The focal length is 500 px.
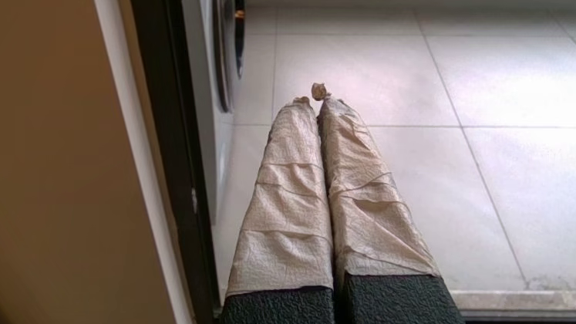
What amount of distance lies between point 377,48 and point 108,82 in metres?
1.362

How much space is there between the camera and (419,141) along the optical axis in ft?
4.687

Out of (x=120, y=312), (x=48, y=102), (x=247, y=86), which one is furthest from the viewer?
(x=247, y=86)

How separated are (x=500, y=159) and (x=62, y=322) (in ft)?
3.745

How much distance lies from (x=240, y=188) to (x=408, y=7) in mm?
1054

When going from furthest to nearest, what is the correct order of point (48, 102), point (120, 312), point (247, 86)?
1. point (247, 86)
2. point (120, 312)
3. point (48, 102)

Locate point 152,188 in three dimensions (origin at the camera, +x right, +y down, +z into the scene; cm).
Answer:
(-18.6, 3.6, 67.7)

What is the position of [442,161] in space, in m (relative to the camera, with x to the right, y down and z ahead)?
(0.422, -0.002, 1.379)

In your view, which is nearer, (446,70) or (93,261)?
(93,261)

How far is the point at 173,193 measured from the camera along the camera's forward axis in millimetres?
753

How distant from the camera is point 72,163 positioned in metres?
0.582

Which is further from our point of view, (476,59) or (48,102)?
(476,59)

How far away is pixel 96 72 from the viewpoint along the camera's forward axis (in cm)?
50.3

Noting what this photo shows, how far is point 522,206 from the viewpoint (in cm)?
128.0

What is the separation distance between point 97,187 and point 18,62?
184 millimetres

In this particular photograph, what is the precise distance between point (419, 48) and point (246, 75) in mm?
614

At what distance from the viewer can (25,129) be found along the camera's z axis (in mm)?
543

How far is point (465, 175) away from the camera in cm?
134.5

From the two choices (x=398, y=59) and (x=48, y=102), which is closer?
(x=48, y=102)

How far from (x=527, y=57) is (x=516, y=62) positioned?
0.187 feet

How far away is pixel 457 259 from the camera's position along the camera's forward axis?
116.8cm

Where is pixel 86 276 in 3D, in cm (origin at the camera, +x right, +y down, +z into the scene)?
(-29.7, 16.9, 73.1)

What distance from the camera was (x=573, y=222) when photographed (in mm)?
1245
